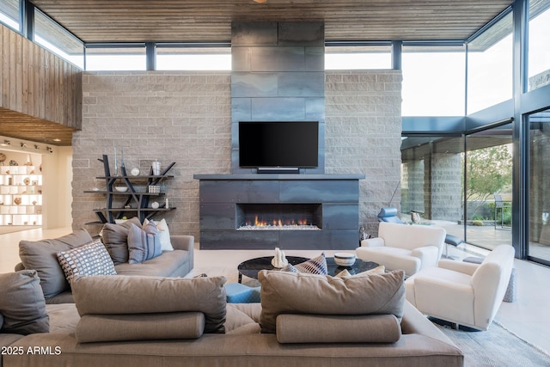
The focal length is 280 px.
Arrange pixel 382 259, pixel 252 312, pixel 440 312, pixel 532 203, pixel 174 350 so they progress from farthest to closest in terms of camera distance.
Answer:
pixel 532 203
pixel 382 259
pixel 440 312
pixel 252 312
pixel 174 350

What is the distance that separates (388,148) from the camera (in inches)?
216

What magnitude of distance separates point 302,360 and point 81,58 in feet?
22.3

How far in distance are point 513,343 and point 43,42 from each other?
7.40m

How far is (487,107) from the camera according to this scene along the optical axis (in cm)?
504

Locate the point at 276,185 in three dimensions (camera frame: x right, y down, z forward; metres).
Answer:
(0.02, 0.03, 4.94)

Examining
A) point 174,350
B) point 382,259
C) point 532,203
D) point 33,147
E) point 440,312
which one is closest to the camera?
point 174,350

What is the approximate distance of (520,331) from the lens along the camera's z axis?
2248mm

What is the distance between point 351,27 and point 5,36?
5.52 meters

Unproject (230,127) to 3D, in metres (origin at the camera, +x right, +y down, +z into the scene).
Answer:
(-0.86, -1.09, 5.45)

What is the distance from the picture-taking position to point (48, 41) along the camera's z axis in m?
4.99

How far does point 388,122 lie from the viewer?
547cm

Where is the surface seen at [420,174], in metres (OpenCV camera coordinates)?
(3.03, -0.18, 5.82)

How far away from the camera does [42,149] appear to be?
24.6 feet

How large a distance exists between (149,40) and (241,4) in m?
2.20

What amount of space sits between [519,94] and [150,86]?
6.34 m

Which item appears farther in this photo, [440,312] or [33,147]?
[33,147]

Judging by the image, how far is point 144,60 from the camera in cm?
569

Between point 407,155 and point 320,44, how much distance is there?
284 centimetres

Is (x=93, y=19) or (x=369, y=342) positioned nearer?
(x=369, y=342)

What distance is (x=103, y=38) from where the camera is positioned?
18.0 feet

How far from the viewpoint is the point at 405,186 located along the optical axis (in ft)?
19.0

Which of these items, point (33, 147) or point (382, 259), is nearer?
point (382, 259)
